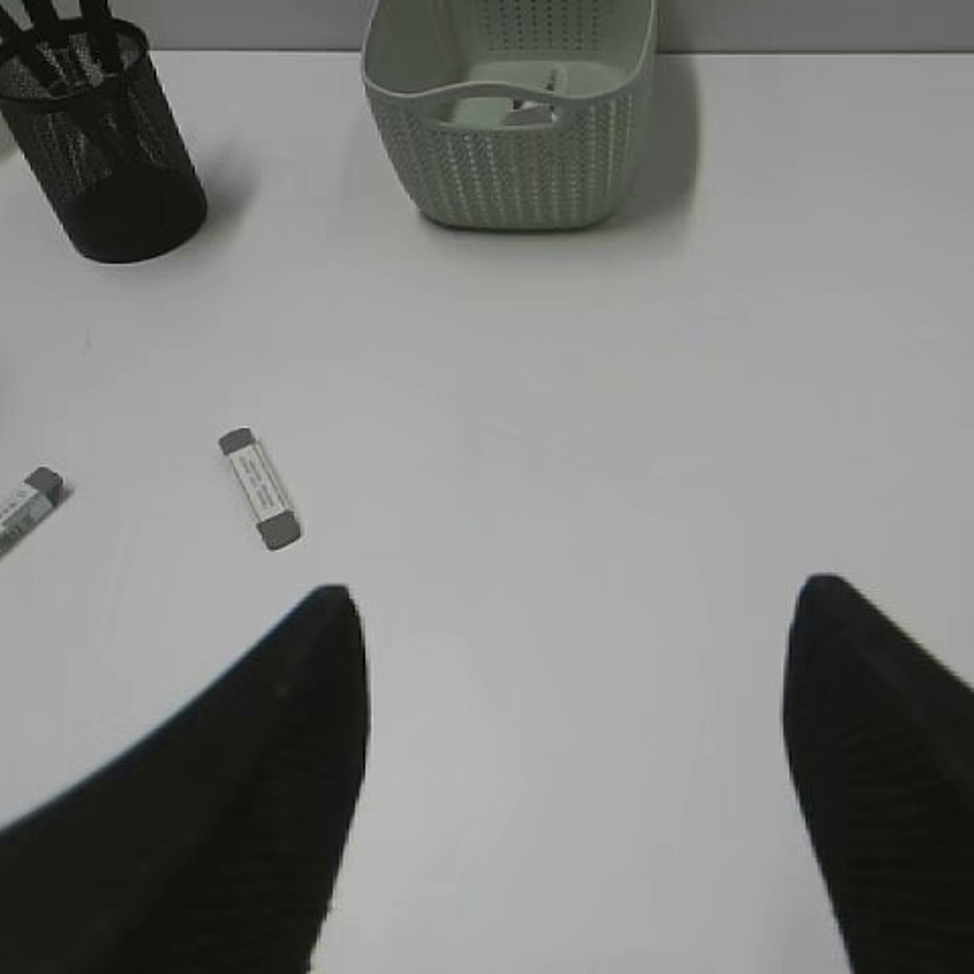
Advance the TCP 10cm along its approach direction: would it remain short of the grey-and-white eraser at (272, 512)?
yes

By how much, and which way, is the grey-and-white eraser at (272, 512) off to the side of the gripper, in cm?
From here, 12.6cm left.

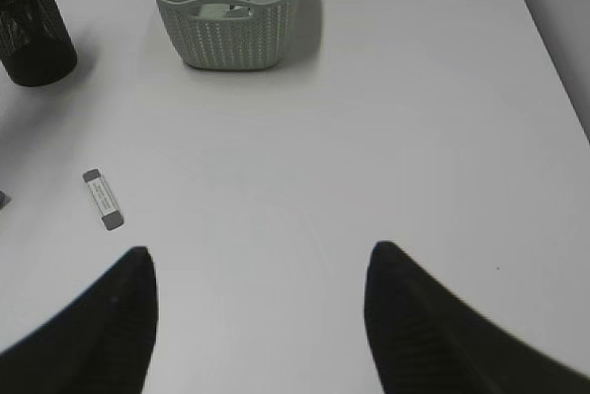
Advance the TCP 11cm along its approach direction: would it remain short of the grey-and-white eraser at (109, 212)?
yes

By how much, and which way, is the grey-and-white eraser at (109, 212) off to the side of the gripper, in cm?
From here, 12.6cm left.

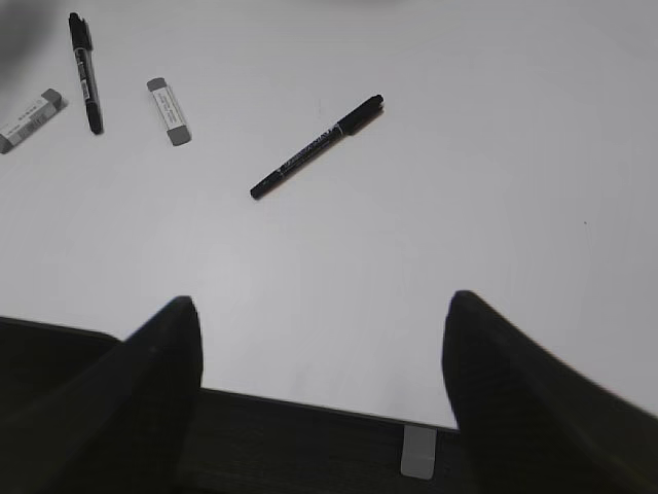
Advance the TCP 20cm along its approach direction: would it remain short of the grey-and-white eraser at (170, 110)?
yes

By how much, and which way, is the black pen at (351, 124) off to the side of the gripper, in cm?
From here, 2.6cm right.

